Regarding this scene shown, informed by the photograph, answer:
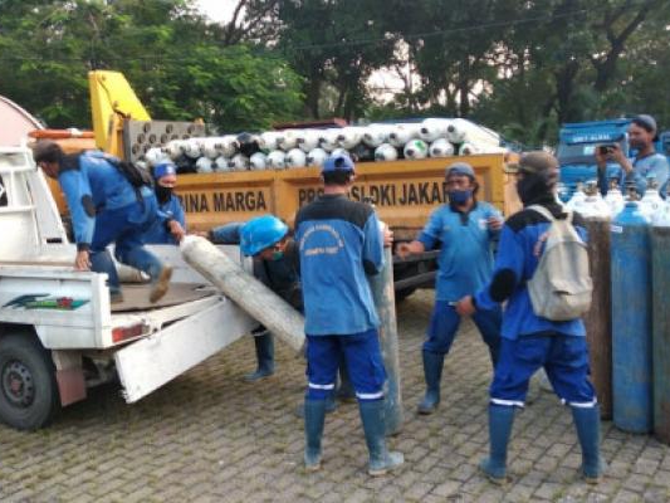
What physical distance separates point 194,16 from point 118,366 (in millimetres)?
18291

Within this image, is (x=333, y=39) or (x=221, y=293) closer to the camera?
(x=221, y=293)

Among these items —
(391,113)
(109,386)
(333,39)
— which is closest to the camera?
(109,386)

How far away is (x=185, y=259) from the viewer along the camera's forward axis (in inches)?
216

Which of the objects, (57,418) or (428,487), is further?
(57,418)

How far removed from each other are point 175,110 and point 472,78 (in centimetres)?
1431

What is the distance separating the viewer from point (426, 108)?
27.9 m

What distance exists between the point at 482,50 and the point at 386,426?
21617 mm

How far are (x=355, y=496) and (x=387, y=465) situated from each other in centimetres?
33

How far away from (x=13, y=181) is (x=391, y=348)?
3873 mm

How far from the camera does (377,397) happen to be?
3.98 metres

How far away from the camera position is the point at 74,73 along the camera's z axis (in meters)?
14.5

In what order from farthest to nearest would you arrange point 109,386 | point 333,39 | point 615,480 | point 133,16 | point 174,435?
point 333,39 → point 133,16 → point 109,386 → point 174,435 → point 615,480

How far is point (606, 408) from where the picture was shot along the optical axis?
15.1 feet

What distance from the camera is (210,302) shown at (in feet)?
17.3

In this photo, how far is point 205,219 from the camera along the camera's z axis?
8056mm

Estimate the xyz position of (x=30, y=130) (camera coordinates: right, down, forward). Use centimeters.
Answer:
(-372, -148, 899)

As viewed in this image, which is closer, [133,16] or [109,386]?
[109,386]

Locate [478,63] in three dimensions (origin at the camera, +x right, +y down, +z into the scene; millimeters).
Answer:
(5010, -6570, 25642)

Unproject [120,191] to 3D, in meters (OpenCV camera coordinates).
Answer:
(-1.62, -0.45, 5.54)

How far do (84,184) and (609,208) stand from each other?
349 cm

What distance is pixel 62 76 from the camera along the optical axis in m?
14.3

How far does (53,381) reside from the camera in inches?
191
